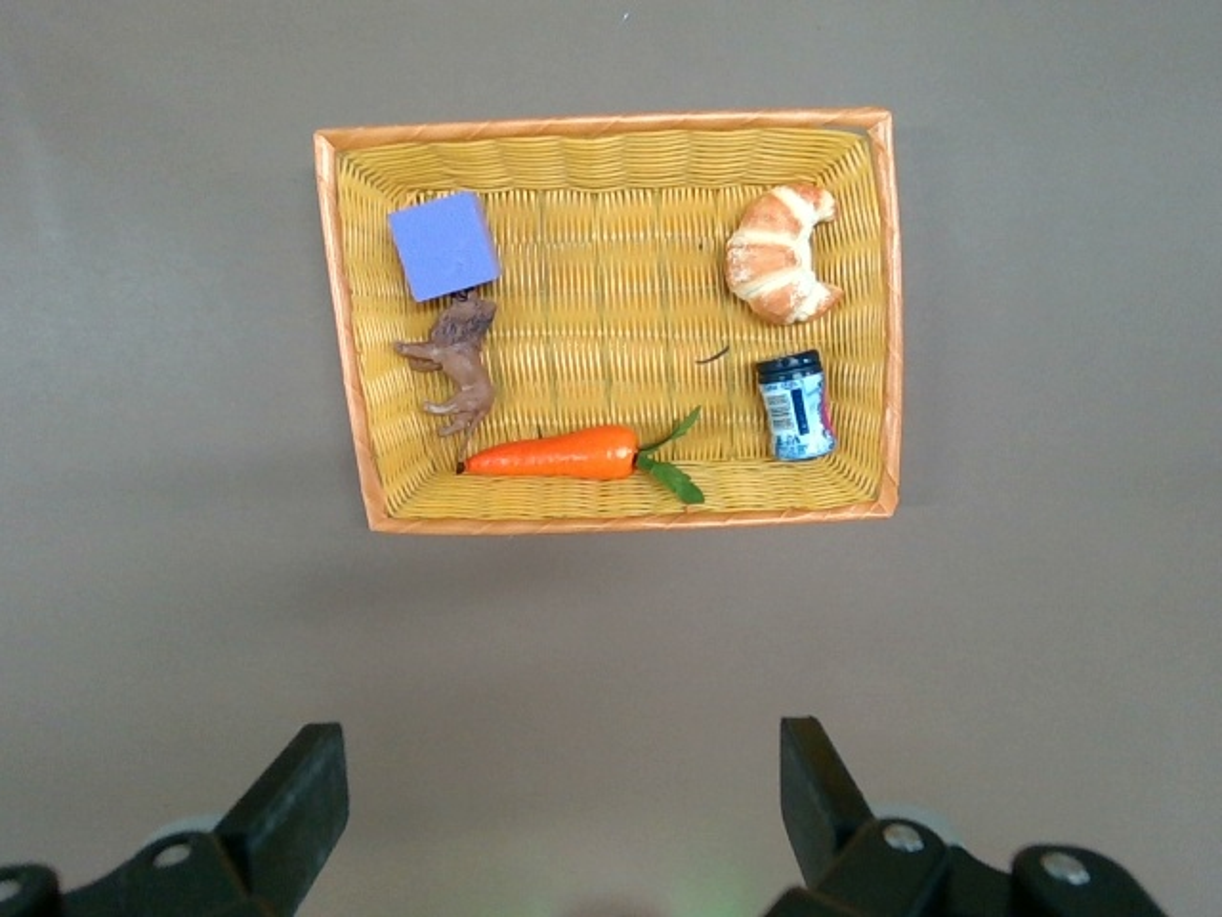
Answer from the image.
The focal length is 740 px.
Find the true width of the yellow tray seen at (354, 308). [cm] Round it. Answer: 28 centimetres
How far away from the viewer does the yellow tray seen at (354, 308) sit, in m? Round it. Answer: 0.52 metres
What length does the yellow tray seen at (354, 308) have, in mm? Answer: 392 millimetres
